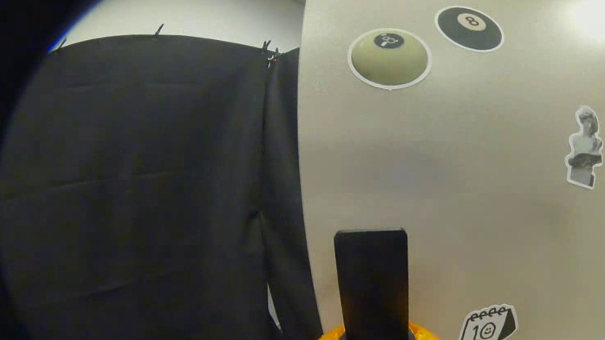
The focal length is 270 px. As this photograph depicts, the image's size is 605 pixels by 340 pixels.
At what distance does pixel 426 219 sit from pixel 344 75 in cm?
10.5

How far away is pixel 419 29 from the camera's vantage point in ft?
0.44

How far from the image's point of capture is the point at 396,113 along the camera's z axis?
0.443 feet

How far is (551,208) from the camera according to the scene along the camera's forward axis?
0.329 feet

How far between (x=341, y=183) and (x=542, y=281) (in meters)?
0.15

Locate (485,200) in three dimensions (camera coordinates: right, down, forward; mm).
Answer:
(97, 16, 115)

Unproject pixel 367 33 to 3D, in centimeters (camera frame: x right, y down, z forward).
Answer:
(3.2, -10.2, 14.5)

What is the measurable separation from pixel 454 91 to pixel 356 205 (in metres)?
0.09

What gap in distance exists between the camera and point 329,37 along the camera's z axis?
0.502 ft

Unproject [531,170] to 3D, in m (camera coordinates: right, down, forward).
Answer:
(0.127, -0.007, 0.108)

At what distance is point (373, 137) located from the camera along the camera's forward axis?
0.14 m

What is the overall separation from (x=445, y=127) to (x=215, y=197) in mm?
526

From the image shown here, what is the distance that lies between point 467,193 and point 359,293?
83 millimetres

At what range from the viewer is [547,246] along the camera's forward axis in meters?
0.10

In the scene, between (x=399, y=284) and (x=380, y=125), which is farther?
(x=380, y=125)

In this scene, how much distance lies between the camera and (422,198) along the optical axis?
12.5 centimetres

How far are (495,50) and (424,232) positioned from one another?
5.58 inches

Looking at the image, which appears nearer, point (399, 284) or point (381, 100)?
point (399, 284)

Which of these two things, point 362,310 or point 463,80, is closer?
point 362,310

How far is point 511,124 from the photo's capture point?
11.4 cm

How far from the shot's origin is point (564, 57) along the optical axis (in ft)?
0.33
